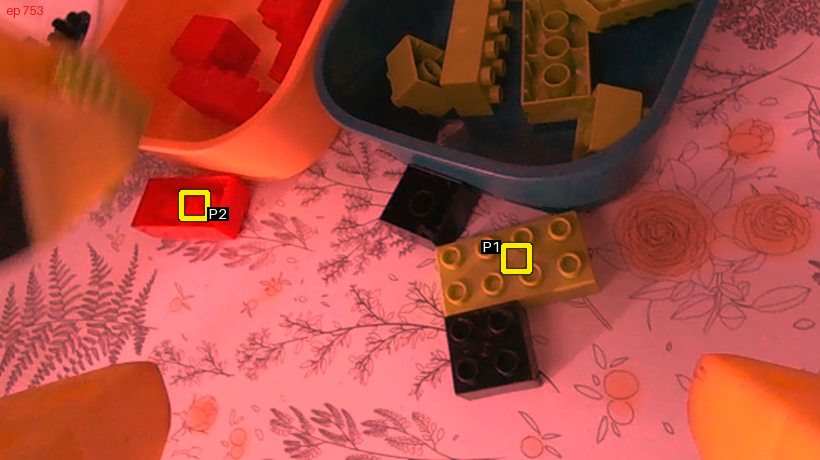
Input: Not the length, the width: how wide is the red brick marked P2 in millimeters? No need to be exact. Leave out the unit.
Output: 36
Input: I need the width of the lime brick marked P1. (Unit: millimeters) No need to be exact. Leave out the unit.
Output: 33
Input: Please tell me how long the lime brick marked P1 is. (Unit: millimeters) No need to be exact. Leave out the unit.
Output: 64
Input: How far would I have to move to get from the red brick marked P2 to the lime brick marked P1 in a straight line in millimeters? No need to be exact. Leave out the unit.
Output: 186
